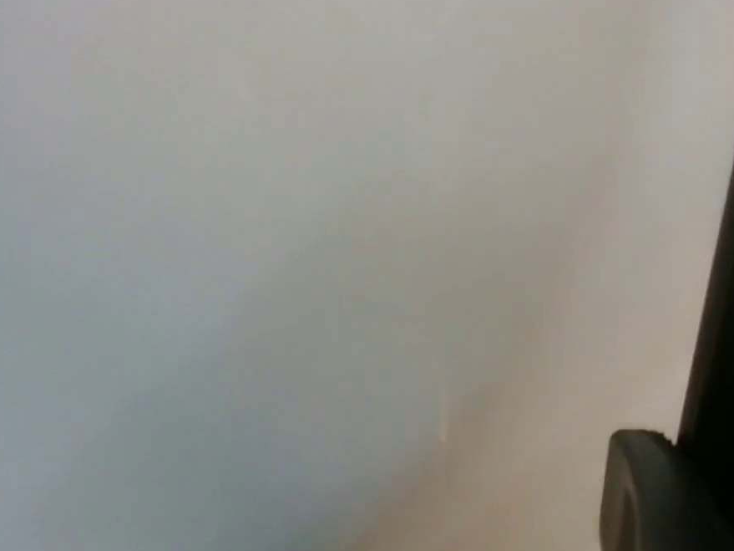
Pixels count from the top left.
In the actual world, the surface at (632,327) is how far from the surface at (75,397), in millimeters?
127 millimeters

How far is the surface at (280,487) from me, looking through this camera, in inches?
7.0 inches

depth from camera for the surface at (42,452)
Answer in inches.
6.7 inches

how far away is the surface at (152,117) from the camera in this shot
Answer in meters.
0.153 meters

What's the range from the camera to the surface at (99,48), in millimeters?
148 millimeters

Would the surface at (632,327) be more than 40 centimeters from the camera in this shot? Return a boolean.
False

